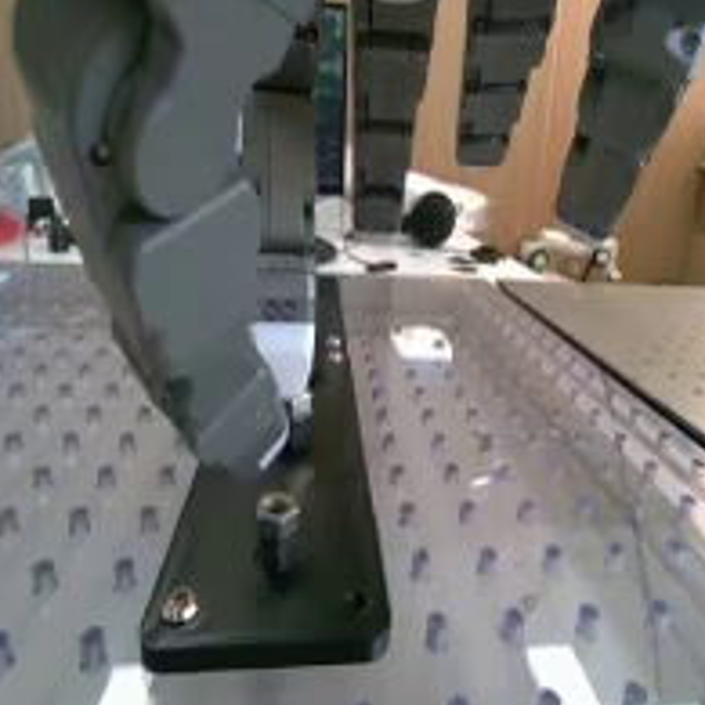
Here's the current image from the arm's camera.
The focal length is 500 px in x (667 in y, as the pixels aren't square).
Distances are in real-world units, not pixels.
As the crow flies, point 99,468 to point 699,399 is 34.0 centimetres.
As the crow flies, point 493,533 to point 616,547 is 4.6 centimetres.
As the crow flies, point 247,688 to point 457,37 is 274.8 centimetres.
